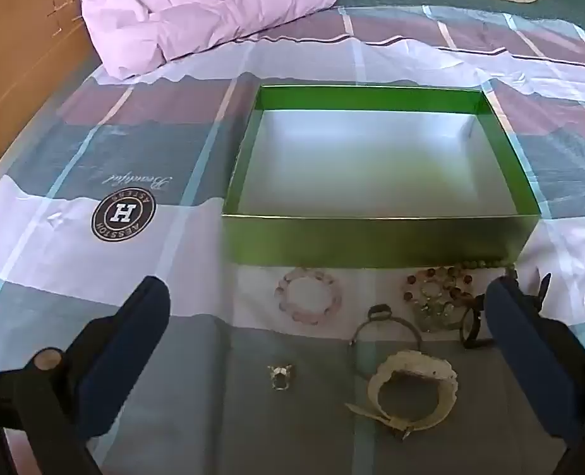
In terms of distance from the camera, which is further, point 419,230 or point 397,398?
point 419,230

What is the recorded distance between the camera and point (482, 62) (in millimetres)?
579

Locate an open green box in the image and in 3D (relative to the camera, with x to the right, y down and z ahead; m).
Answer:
[379, 239], at (0.072, 0.002, 0.317)

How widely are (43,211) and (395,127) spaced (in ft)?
1.51

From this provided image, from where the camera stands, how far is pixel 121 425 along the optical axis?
0.27m

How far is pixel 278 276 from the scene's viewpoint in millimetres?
357

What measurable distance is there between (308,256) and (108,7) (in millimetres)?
598

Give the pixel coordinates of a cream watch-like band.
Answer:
(410, 389)

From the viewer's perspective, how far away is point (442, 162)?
0.43m

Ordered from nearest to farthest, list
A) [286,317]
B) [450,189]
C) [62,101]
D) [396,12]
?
[286,317] → [450,189] → [62,101] → [396,12]

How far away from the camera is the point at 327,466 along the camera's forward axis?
25.0 cm

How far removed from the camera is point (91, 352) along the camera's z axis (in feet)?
0.26

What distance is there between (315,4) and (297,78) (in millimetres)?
278

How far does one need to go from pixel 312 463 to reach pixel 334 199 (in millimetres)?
265

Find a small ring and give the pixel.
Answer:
(280, 377)

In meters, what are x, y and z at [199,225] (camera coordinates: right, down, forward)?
(-0.097, -0.010, 0.399)

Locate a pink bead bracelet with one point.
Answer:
(309,288)

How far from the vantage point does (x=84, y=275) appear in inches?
14.43

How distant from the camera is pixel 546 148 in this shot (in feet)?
1.42

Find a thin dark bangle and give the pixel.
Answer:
[385, 326]

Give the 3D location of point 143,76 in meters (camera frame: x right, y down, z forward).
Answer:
(-0.272, -0.274, 0.613)

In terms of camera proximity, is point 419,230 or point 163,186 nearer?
point 419,230
